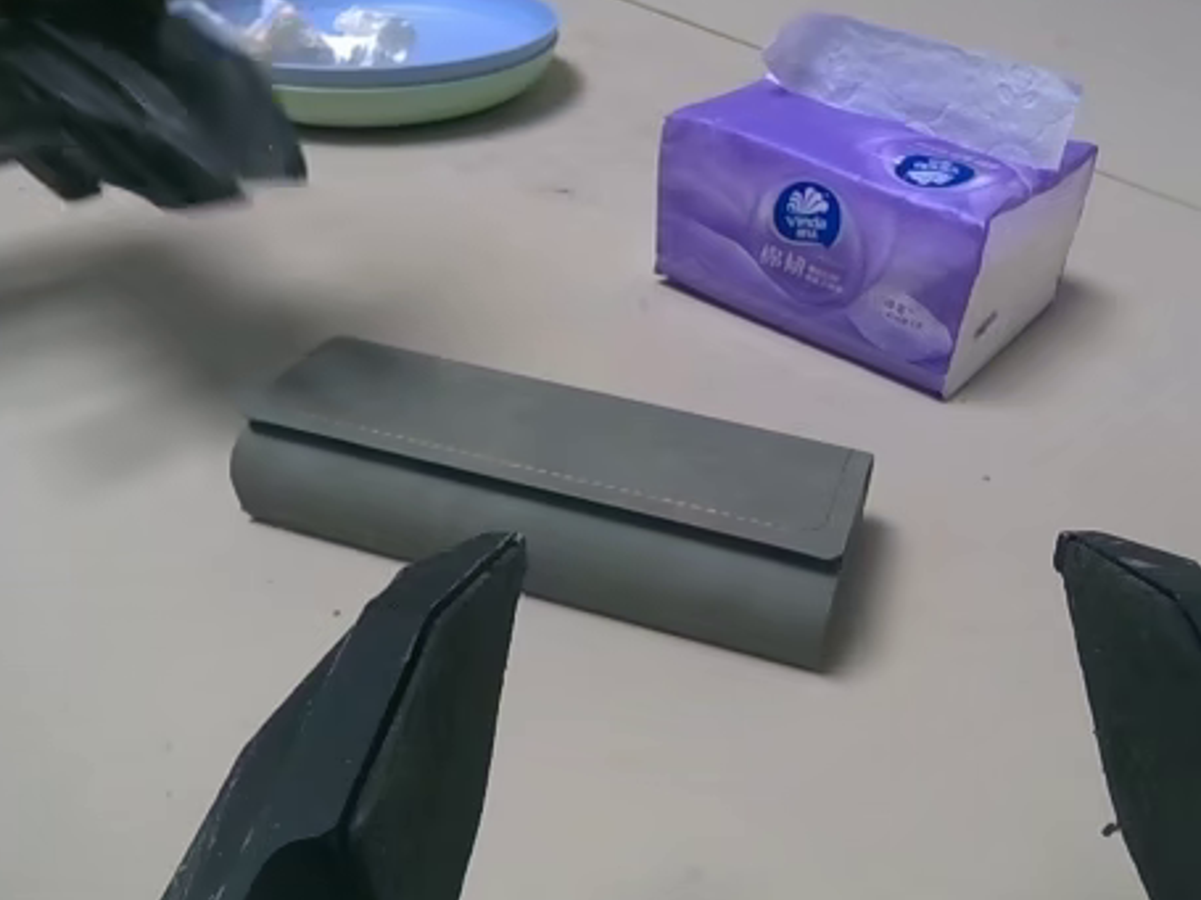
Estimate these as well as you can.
The distance from the camera to the pale green round plate is 0.475 m.
From the image, the width of the white tissue @ 996,106 is estimated at 0.027 m.
From the lens, the white tissue @ 996,106 is about 0.327 m away.
